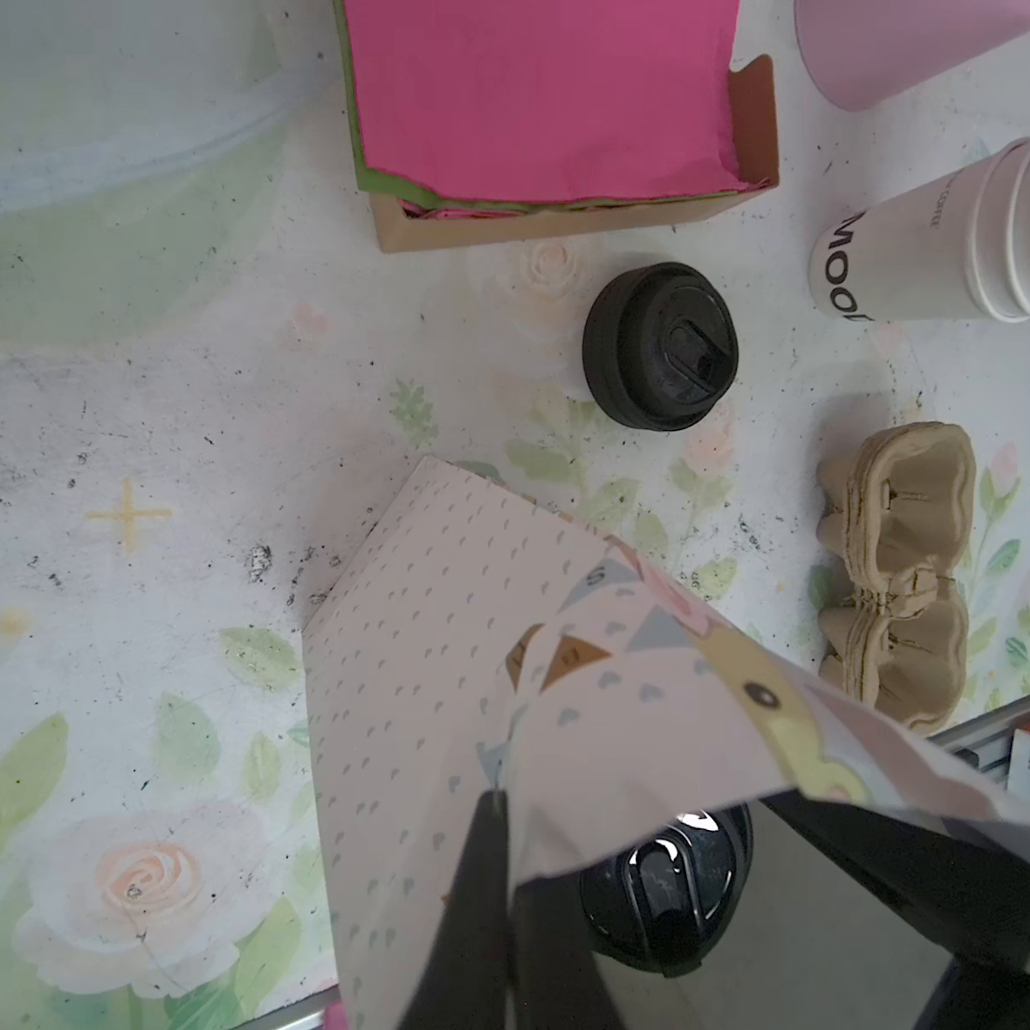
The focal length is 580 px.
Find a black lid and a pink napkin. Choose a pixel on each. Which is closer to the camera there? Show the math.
Black lid: pixel (662, 345), depth ≈ 31.9 cm
Pink napkin: pixel (553, 101), depth ≈ 27.2 cm
Compare the depths: 27.2 < 31.9
Closer: pink napkin
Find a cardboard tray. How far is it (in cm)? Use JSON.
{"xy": [753, 130], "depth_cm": 31.4}
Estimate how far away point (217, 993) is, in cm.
31.0
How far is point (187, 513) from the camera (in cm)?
27.3
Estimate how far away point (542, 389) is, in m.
0.335
